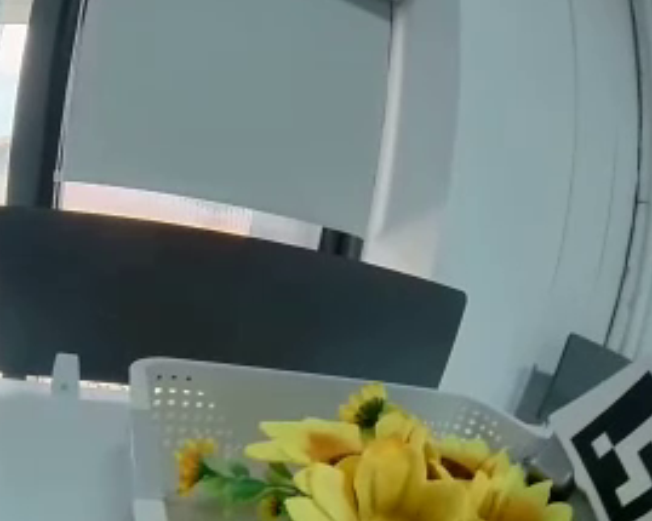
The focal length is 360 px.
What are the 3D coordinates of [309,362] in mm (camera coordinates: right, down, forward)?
(-21, 156, 578)

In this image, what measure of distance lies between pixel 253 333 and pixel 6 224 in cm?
37.0

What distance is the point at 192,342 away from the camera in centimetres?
48.0

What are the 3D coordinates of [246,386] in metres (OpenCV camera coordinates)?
(-0.057, 0.095, 0.268)

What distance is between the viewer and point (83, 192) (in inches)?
26.99

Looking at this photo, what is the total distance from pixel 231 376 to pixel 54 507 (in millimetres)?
190

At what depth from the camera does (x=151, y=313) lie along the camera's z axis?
0.448 metres

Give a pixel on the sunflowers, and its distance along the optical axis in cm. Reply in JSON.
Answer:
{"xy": [413, 512], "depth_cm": 13.5}

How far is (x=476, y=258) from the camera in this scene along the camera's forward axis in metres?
0.864

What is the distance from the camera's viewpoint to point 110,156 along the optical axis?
0.642 meters

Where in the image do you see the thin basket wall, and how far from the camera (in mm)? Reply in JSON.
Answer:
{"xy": [180, 393], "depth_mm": 241}

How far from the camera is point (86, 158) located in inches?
24.30

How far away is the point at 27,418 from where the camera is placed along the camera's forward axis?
0.297m

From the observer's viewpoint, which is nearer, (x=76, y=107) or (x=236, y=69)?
(x=76, y=107)

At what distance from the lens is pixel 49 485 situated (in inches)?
8.31

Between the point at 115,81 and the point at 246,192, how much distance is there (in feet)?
1.124

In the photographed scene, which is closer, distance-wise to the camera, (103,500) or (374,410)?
(374,410)

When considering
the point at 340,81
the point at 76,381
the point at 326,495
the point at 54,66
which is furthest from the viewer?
the point at 340,81

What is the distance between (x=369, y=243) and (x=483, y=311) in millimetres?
303
